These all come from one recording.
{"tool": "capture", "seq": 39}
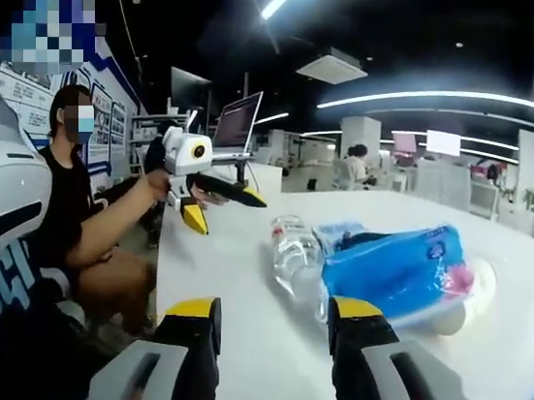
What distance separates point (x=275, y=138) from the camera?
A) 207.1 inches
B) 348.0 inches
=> A) 207.1 inches
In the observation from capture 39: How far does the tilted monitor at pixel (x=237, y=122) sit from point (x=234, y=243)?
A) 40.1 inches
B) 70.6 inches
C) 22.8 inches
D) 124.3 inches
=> C) 22.8 inches
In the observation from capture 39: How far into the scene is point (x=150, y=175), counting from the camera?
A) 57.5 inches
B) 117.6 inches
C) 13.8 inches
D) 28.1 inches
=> C) 13.8 inches
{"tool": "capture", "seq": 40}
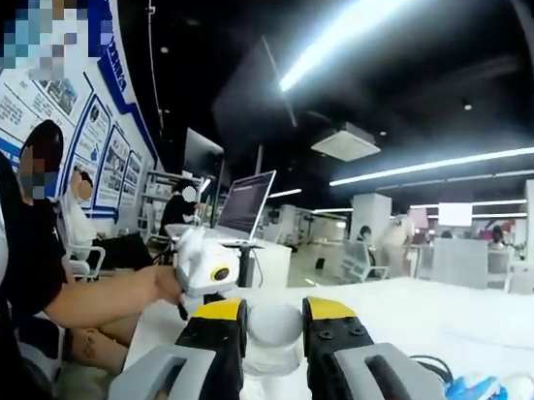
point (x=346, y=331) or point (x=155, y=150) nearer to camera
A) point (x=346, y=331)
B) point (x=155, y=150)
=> A) point (x=346, y=331)
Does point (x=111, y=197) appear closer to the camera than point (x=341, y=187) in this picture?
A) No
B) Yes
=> B) Yes
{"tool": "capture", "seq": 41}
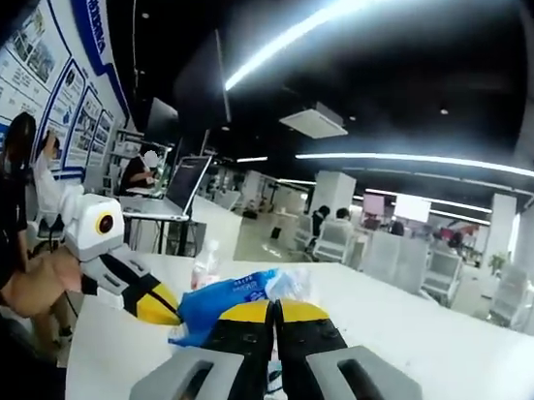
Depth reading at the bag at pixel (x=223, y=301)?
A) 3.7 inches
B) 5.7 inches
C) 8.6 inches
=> B) 5.7 inches
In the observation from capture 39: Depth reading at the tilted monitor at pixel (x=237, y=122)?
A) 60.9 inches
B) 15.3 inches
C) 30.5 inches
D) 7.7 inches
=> C) 30.5 inches
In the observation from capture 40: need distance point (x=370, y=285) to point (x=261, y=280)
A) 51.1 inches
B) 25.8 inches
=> A) 51.1 inches
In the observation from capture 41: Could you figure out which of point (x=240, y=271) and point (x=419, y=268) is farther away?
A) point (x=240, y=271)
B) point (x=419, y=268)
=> B) point (x=419, y=268)
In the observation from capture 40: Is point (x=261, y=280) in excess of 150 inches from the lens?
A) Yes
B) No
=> B) No
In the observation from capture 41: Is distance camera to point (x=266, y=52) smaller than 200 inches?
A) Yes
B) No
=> A) Yes
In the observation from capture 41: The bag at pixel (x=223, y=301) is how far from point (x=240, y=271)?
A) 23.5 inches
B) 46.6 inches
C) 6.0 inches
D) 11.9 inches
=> A) 23.5 inches
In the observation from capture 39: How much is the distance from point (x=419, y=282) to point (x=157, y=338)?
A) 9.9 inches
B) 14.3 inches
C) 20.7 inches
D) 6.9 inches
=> D) 6.9 inches
